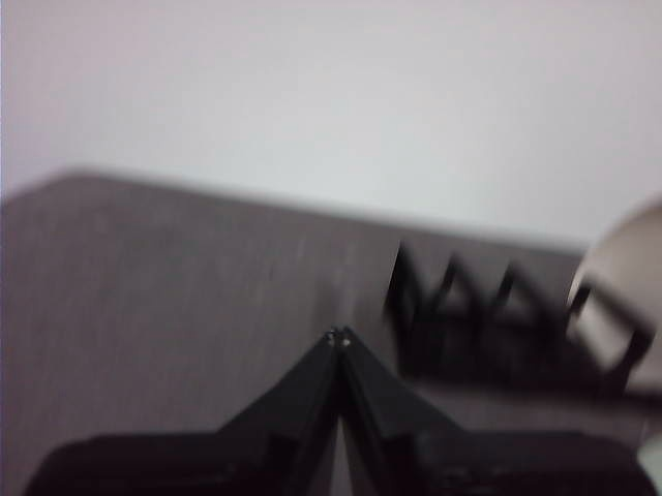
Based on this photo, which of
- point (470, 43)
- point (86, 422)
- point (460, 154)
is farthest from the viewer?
point (460, 154)

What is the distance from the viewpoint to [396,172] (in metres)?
0.733

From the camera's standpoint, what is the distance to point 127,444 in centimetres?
5.6

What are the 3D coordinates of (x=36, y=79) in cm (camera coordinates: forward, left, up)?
(67.4, 43.2, 24.3)

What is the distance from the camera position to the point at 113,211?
2.055 ft

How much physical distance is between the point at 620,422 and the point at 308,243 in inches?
15.97

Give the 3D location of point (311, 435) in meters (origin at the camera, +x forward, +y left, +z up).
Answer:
(0.086, 0.005, -0.034)

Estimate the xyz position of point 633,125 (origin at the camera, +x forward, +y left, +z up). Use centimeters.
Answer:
(70.2, -43.8, 18.3)

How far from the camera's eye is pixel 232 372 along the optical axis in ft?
1.189

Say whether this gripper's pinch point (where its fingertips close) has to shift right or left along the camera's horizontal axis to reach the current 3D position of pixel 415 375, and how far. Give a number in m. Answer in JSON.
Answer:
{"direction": "right", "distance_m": 0.060}

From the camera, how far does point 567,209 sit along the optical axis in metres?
0.768

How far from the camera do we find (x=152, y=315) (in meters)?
0.414

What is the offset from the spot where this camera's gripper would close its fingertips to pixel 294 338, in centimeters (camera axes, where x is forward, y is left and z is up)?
(29.7, 4.1, -5.1)

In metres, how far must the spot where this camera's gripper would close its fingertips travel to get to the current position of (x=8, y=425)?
0.263

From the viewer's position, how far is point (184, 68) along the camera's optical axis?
0.671 m

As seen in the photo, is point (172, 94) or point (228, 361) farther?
point (172, 94)

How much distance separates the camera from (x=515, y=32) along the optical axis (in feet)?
2.125

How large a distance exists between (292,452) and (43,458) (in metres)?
0.264

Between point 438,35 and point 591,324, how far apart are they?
0.429 metres

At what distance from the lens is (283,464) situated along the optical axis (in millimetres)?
65

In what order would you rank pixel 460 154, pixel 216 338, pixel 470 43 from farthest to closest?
pixel 460 154
pixel 470 43
pixel 216 338

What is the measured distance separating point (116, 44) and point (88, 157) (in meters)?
0.172

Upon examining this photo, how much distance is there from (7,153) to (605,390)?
824 mm

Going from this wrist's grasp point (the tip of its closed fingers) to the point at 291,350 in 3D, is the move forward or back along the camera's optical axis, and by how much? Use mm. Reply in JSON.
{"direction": "forward", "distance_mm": 278}

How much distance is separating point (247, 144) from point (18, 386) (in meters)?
0.481

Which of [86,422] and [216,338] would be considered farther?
[216,338]
